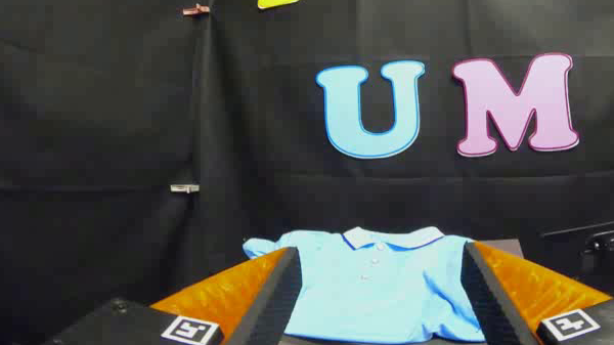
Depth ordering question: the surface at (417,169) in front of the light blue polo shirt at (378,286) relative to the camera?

No.

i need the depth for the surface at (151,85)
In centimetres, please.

103.0 centimetres.

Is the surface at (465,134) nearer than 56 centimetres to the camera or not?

No.

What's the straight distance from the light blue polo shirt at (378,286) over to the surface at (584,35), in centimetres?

95.9 centimetres.

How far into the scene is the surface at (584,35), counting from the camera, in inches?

25.2 inches.

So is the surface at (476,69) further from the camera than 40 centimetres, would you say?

Yes.

